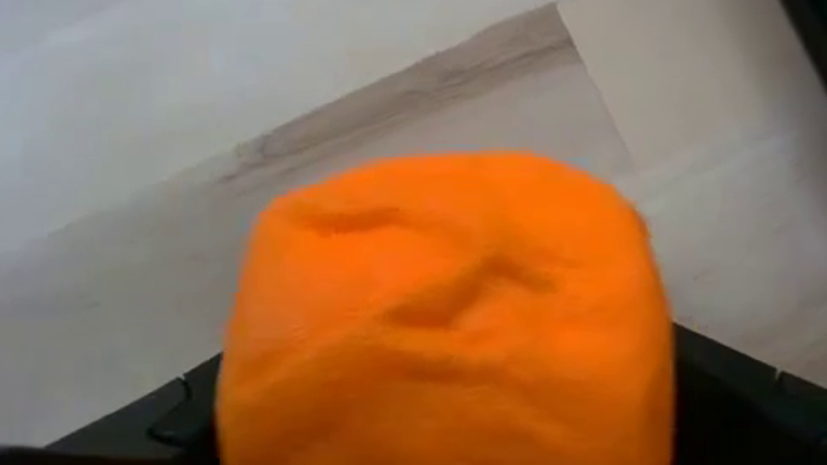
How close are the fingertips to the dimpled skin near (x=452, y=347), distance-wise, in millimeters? 44 millimeters away.
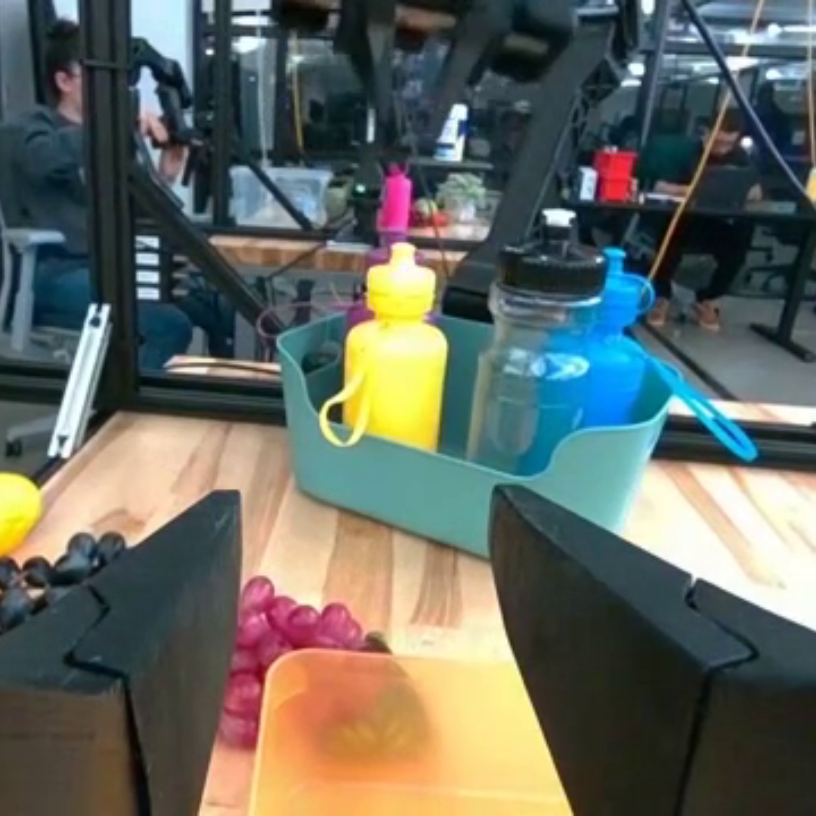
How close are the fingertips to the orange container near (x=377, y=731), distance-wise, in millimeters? 243 millimeters away.
